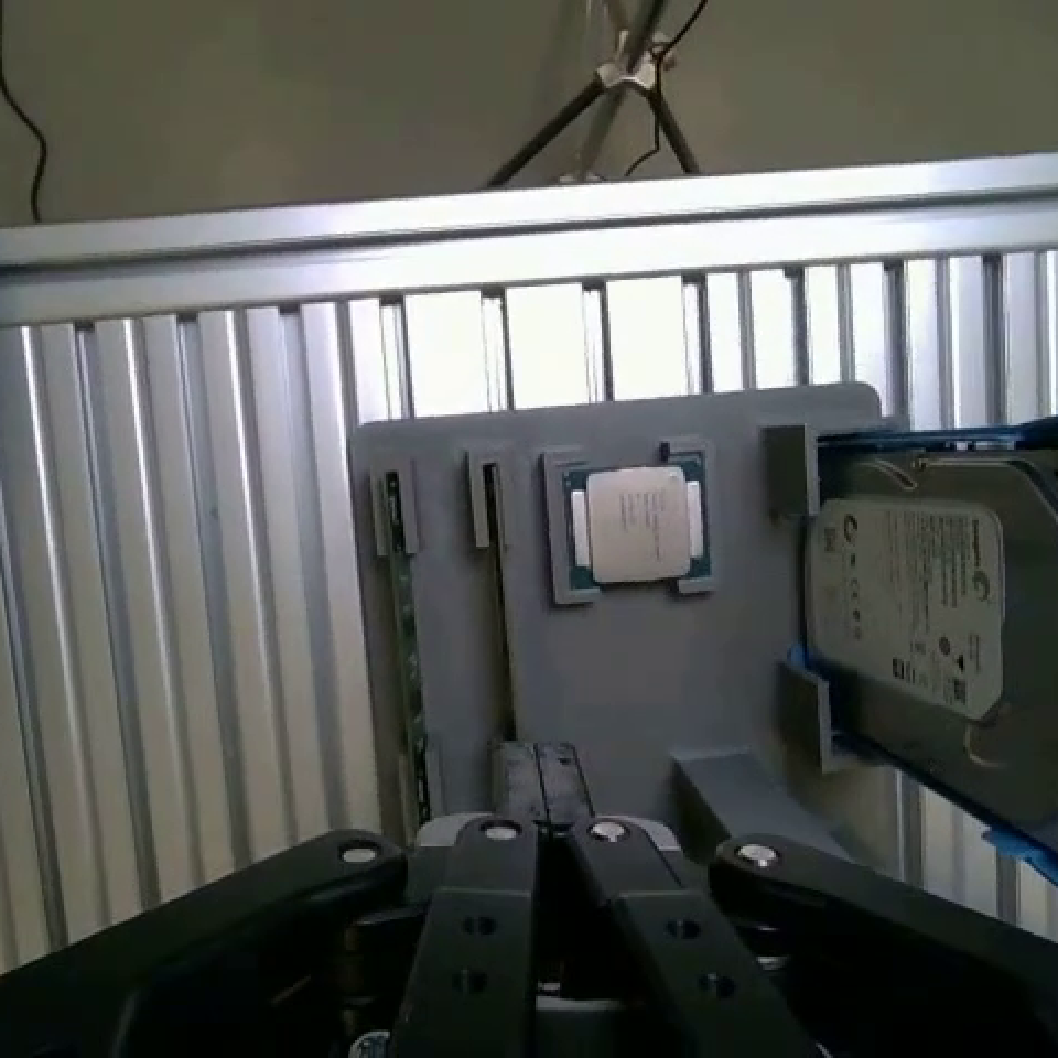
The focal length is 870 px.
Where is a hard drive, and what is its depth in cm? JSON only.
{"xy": [977, 655], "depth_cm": 23.2}
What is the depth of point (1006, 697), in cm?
22.1
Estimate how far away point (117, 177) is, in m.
1.176
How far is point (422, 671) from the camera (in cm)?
34.5
